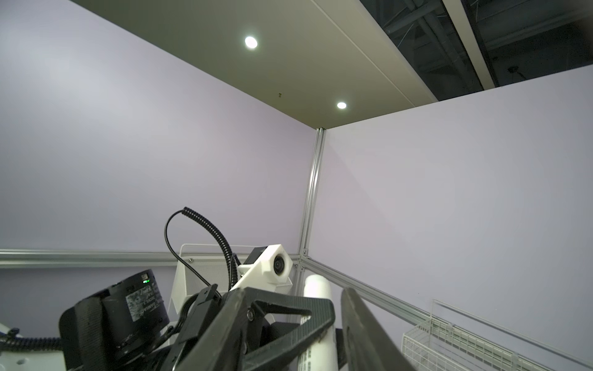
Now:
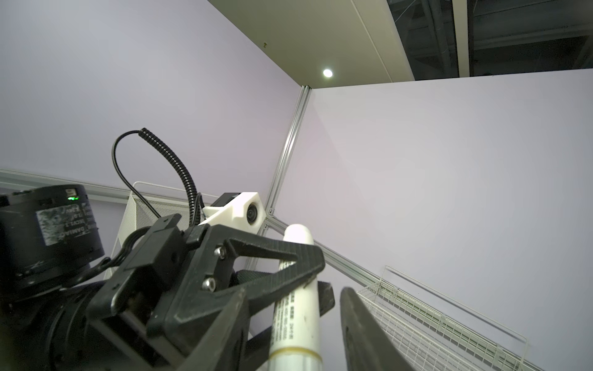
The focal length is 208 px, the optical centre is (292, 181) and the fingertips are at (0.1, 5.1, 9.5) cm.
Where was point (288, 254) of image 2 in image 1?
[304, 309]
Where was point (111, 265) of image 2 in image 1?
[174, 332]
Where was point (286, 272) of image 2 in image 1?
[303, 329]
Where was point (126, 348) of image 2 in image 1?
out of view
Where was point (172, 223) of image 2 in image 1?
[210, 294]
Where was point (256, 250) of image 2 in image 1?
[278, 308]
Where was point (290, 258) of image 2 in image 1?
[306, 313]
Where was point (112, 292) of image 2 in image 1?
[172, 364]
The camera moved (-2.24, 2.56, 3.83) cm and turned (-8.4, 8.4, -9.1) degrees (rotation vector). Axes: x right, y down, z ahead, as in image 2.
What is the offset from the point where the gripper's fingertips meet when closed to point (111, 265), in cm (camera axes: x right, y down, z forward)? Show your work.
In image 1: (174, 332)
Lens distortion: small, but non-square pixels can throw off triangulation
Estimated depth ~ 14.9 cm
Right of the camera ~ -13.0 cm
Down from the camera ~ 5.6 cm
From the fingertips = (right, down, depth) - fingertips = (-13.0, 5.6, 14.9) - (0.1, 5.1, 9.5) = (-13.1, 0.5, 5.4) cm
If I closed now, would that point be between the fingertips? no
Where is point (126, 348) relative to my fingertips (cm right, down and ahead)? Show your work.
In image 1: out of view, so can't triangulate
Estimated depth ~ 9.7 cm
Right of the camera ~ -7.8 cm
Down from the camera ~ 7.3 cm
From the fingertips = (right, down, depth) - fingertips = (-7.8, 7.3, 9.7) - (0.1, 5.1, 9.5) = (-7.9, 2.2, 0.2) cm
If I closed now, would that point be between the fingertips? no
